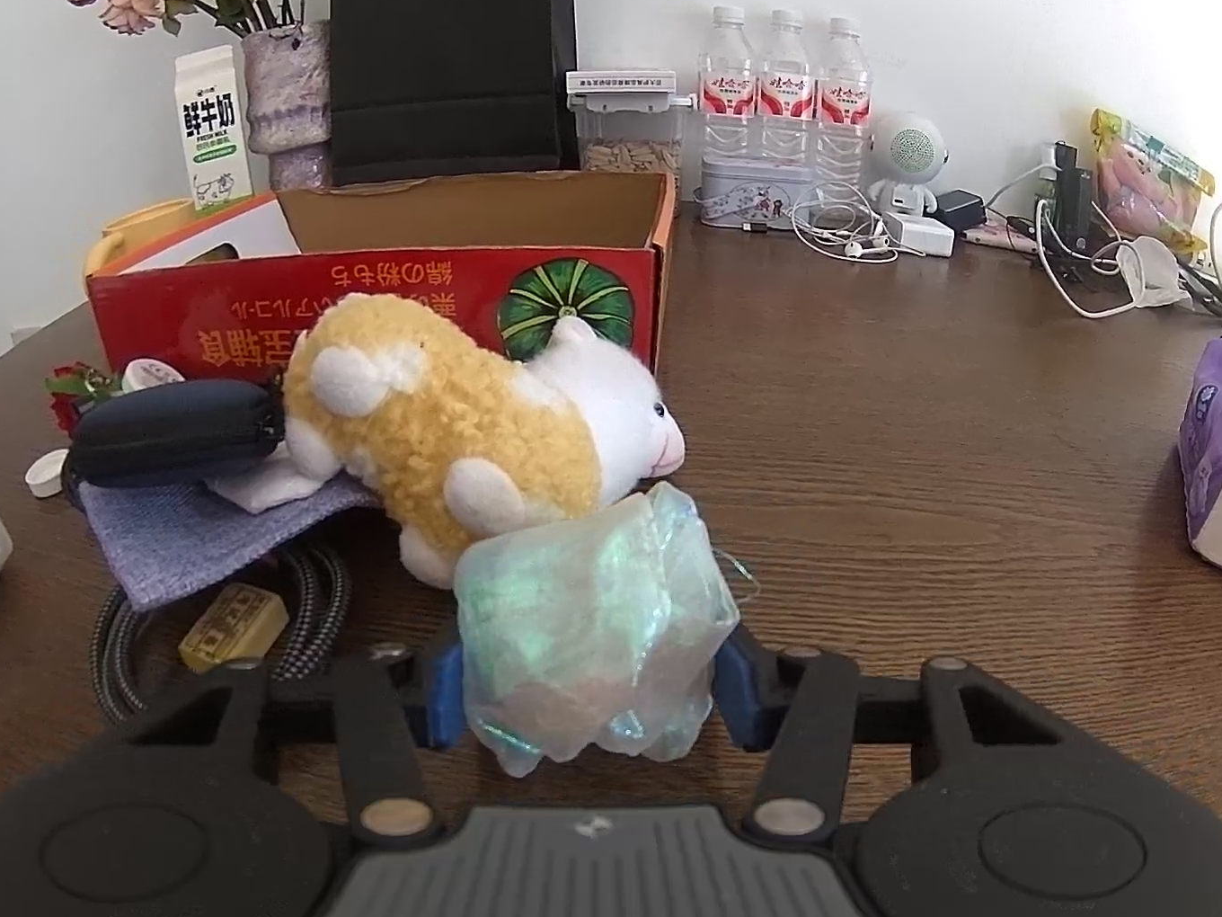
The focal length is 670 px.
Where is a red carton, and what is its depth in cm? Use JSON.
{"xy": [393, 270], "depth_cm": 27.6}
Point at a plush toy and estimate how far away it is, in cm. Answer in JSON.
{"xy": [470, 435], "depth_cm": 17.0}
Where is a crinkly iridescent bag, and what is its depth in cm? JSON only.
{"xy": [587, 624], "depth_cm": 11.3}
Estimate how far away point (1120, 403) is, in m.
0.311
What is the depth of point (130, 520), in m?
0.178
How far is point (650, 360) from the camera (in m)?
0.291
